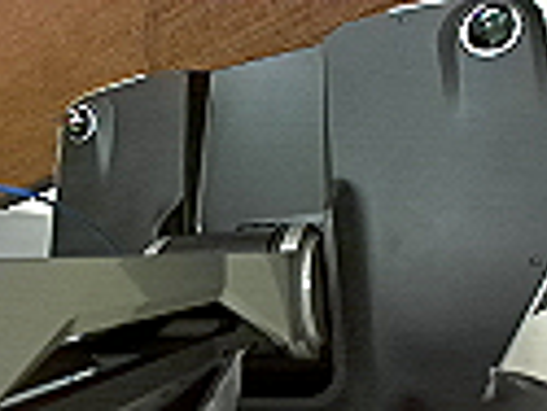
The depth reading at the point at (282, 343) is 12.6in.
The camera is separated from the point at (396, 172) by 15.7in.
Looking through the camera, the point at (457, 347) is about 13.8in away.
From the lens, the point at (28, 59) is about 44.5in away.
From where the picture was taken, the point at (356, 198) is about 15.9in away.
